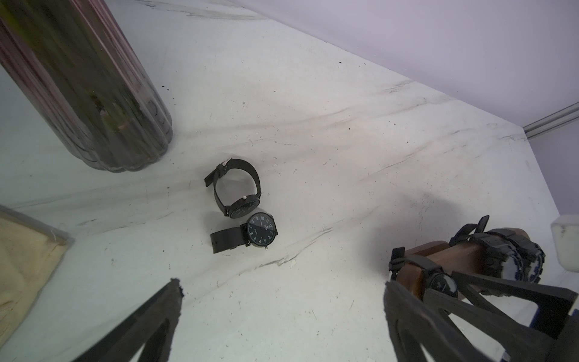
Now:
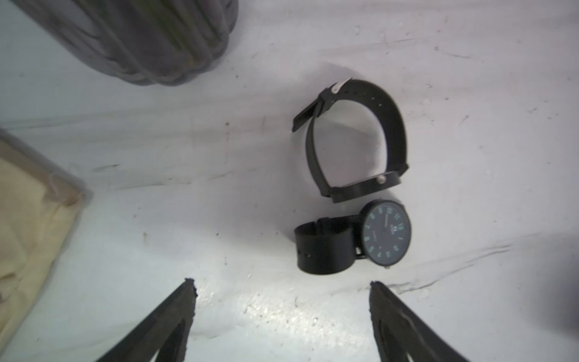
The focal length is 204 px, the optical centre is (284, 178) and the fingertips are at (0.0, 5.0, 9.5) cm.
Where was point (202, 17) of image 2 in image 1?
[153, 138]
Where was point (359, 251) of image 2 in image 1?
[249, 241]
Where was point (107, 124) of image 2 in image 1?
[90, 196]
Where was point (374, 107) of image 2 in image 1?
[246, 169]
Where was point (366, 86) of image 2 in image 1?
[239, 161]
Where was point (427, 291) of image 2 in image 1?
[294, 261]
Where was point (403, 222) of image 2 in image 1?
[271, 223]
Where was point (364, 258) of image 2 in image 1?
[251, 244]
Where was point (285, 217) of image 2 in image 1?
[206, 233]
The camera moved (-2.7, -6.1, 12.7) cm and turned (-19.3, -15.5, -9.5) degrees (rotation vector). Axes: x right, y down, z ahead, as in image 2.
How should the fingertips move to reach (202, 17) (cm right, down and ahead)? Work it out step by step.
Match in image 1: (153, 138)
Lens distortion: small, but non-square pixels can throw off triangulation
Depth by eye ≈ 10.6 cm
Right of the camera ≈ -4.3 cm
Down from the camera ≈ -7.9 cm
Offset = (right, down, depth) - fingertips = (-4.3, -7.9, 10.6) - (0.0, 5.0, 9.5) = (-4.3, -12.9, 1.1) cm
If I closed now, would that point be between the fingertips? no
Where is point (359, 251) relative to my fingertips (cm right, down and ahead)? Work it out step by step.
Match in image 1: (249, 241)
Lens distortion: small
Corrected for the turn = (249, 241) rotated by (19.3, 15.5, 9.5) degrees = (301, 168)
Disparity in y = 168 - 251 = -83 px
Pixels from centre = 168 - 178 = -10 px
Depth = (focal length · move down - pixels from centre · move ahead) / disparity = (204 · (-6.1) - (-10) · 12.7) / (-83) = (-1244.4 - (-127)) / (-83) = -1117.4 / (-83) = 13.5 cm
Right of the camera ≈ 4.9 cm
Down from the camera ≈ 4.5 cm
Offset = (right, down, depth) - fingertips = (4.9, 4.5, 13.5) - (0.0, 5.0, 9.5) = (4.9, -0.5, 4.0) cm
If I closed now, would that point be between the fingertips? no
